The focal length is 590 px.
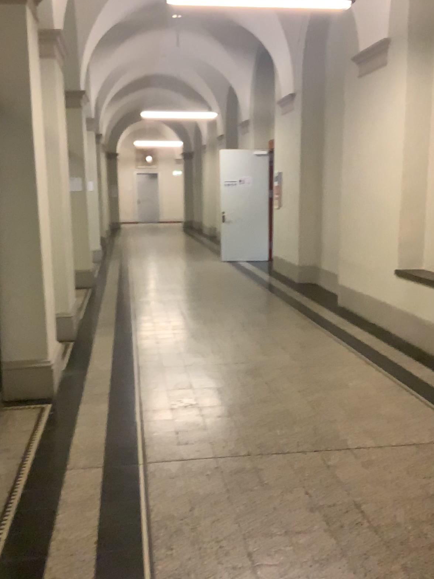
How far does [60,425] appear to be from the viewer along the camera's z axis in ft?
12.6

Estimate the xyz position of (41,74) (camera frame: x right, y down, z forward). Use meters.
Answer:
(-1.33, -1.62, 4.45)

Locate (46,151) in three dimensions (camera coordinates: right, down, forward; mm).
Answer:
(-1334, -1076, 4623)

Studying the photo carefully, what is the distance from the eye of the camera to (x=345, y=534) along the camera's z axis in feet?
8.64

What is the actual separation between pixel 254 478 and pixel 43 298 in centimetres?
225

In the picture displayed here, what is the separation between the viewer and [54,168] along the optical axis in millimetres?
4822

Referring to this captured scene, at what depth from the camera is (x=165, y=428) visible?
378cm

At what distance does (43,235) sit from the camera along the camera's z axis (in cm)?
452

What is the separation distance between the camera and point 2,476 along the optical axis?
317cm

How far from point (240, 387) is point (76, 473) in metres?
1.62

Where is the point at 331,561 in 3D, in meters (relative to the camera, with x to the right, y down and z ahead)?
(0.47, 1.12, 2.44)

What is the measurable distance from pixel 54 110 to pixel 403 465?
371 centimetres

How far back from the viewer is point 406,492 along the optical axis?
2.98 m

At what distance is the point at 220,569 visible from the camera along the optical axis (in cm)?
240

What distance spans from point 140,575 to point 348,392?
244 centimetres

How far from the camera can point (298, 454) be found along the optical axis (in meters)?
3.43

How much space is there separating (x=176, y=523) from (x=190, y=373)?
2.10m

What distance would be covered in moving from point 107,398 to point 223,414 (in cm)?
90
